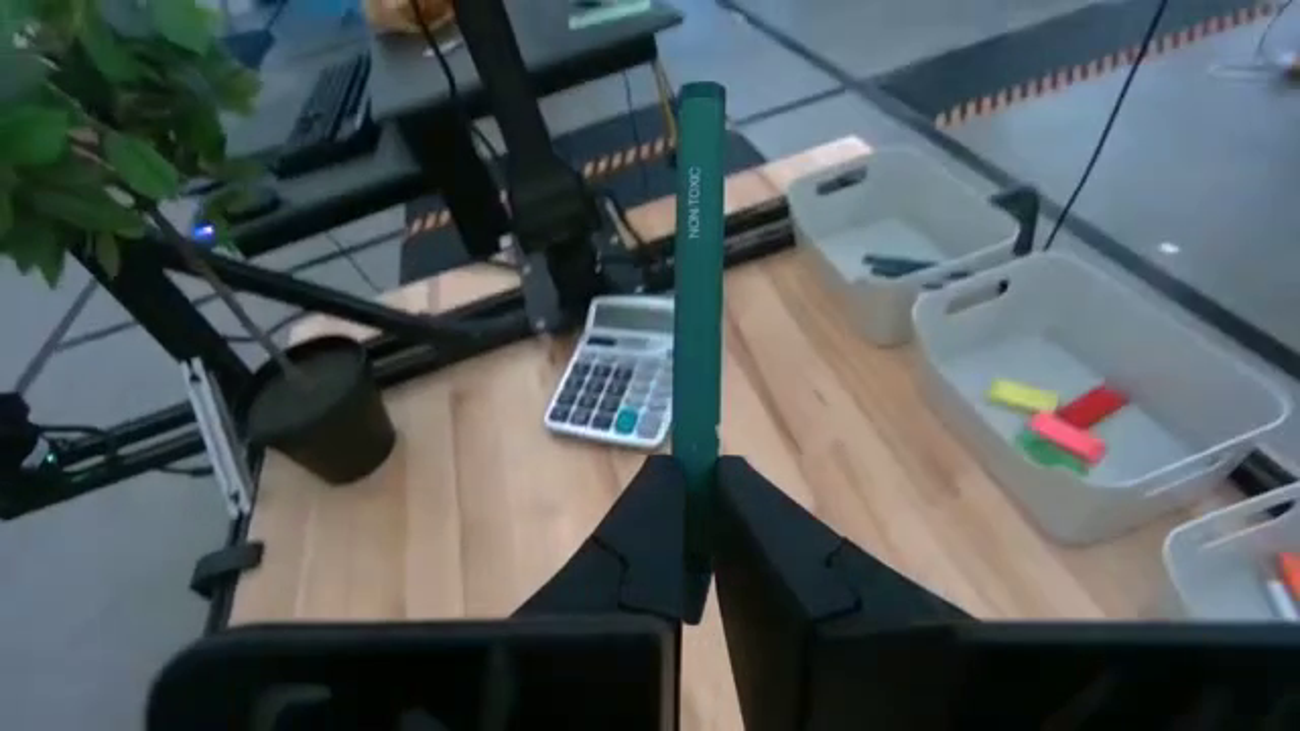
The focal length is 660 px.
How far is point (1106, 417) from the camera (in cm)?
48.7
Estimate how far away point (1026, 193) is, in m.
0.65
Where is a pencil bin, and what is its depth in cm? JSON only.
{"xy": [1036, 323], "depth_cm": 54.6}
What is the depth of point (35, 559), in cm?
63.8
